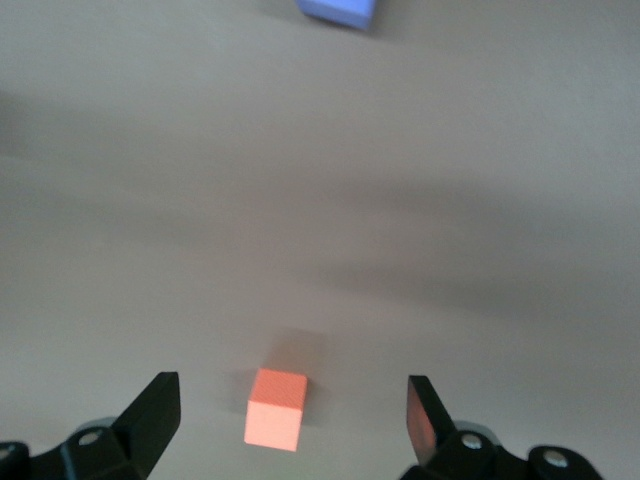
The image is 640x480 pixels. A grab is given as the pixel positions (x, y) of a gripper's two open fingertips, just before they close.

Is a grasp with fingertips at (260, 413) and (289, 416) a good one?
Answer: No

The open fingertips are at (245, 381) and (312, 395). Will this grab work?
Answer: Yes

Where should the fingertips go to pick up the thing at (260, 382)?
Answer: [[242, 402], [310, 413]]

